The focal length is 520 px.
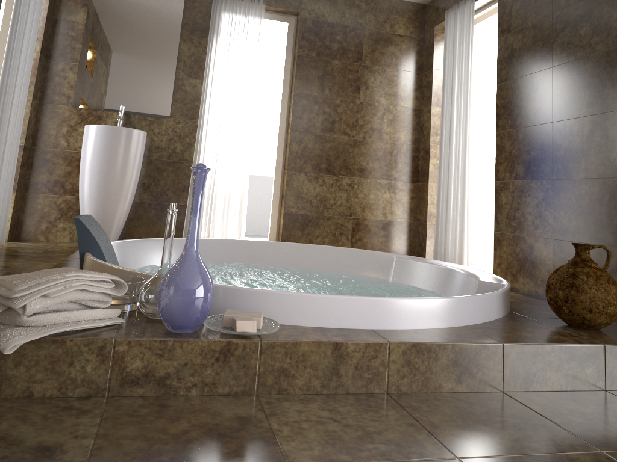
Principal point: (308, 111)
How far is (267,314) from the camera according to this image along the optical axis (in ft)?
4.70

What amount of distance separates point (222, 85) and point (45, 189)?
1.62 metres

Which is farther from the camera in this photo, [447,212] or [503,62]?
[447,212]

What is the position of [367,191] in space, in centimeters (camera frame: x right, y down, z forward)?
(54, 73, 476)

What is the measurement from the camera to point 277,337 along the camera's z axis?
50.5 inches

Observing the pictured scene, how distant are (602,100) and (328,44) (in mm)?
2521

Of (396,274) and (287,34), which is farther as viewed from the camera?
(287,34)

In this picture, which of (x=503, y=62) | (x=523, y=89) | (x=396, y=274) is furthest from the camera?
(x=503, y=62)

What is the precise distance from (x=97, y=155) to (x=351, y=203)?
2.19m

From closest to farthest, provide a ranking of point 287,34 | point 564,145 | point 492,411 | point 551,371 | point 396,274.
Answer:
point 492,411, point 551,371, point 396,274, point 564,145, point 287,34

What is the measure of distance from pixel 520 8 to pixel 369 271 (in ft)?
7.05

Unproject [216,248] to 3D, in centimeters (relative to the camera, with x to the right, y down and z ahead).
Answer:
(-53, 78, 296)

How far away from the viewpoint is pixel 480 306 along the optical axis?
5.44 feet

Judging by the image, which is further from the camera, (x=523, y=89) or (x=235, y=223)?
(x=235, y=223)

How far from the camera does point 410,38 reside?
5.10 meters

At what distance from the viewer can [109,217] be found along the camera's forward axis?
382cm

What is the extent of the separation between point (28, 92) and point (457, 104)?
3378 millimetres

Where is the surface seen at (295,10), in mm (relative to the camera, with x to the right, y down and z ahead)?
(-120, -938, 4834)

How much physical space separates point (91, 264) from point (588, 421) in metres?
1.53

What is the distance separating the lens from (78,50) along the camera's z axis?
4.29m

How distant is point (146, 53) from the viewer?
4418mm

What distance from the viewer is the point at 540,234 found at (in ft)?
10.6

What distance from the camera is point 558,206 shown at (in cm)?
312
